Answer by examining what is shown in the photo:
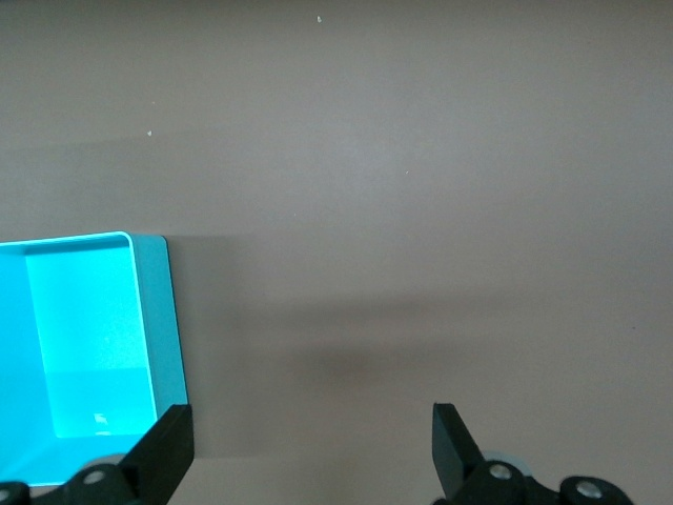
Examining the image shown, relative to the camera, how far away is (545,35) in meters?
0.52

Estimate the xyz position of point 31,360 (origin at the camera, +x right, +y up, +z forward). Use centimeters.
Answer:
(-45.5, -15.2, 59.5)

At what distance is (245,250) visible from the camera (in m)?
0.58

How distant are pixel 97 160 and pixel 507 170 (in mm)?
574

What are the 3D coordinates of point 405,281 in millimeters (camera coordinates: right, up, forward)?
(91, -34, 569)

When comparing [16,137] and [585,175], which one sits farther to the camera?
[16,137]

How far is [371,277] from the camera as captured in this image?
572 mm

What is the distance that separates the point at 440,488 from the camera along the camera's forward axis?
1.974 ft

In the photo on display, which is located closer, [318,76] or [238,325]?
[318,76]

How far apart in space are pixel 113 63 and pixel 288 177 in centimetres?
29.2

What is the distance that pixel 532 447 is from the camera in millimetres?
585

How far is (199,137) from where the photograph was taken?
0.57m

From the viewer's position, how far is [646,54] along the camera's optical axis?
515 mm

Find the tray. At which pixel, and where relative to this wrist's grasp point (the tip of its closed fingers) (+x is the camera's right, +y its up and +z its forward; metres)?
[159, 305], offset (-0.232, -0.003, 0.381)

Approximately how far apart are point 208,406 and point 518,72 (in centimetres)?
64.1

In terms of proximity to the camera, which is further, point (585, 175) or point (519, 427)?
point (519, 427)

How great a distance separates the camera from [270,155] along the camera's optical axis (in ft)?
1.84

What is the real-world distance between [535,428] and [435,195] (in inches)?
14.36
